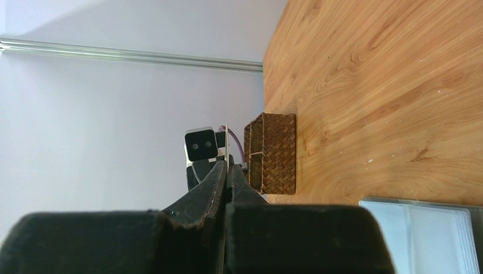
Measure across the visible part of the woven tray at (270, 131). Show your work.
Real size ~ 18.1 cm
Edge pixels: (270, 113), (270, 193)
Size in pixels = 193 - 113 = 80 px
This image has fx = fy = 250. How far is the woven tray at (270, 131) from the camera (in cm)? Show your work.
Distance = focal length * real size / size in pixels = 250 * 18.1 / 80 = 56.6 cm
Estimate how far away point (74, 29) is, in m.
0.81
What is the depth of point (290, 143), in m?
0.56
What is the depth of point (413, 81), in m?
0.25
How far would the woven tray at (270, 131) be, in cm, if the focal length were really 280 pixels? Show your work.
Distance = focal length * real size / size in pixels = 280 * 18.1 / 80 = 63.4 cm
